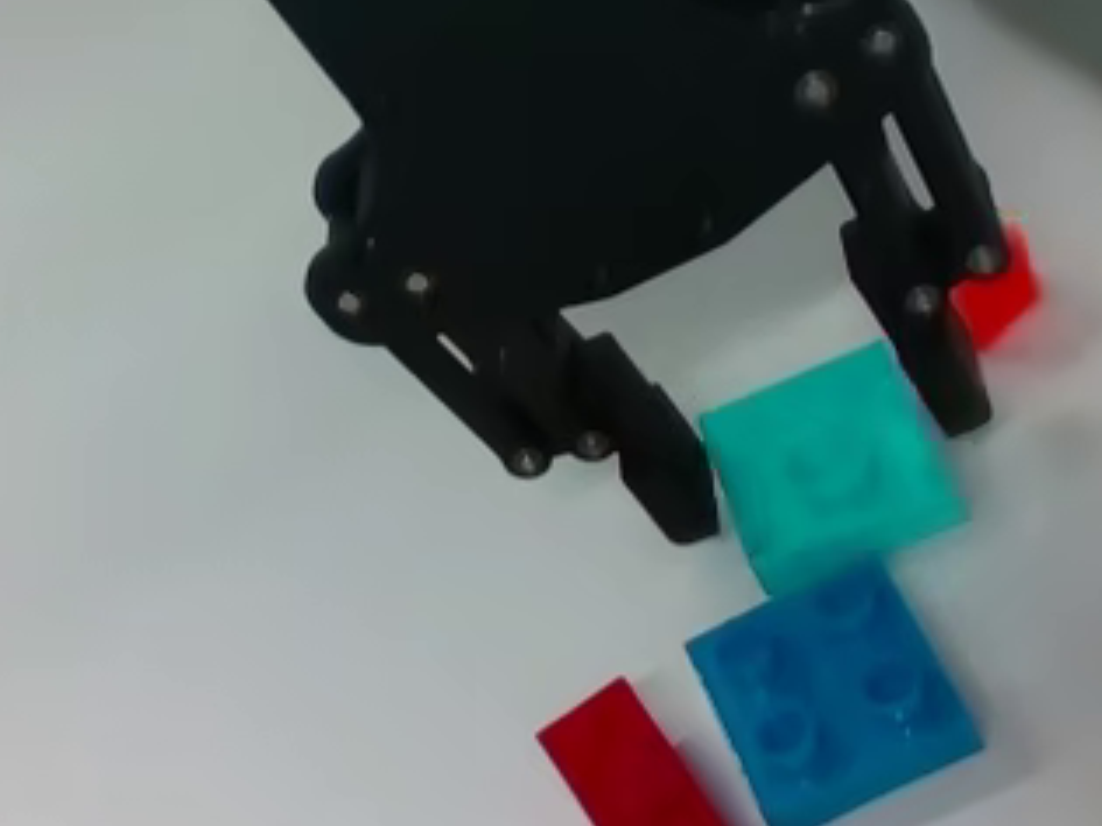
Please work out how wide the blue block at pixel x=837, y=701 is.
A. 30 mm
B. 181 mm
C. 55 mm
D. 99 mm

A. 30 mm

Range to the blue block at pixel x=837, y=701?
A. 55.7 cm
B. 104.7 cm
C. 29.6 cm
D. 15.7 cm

C. 29.6 cm

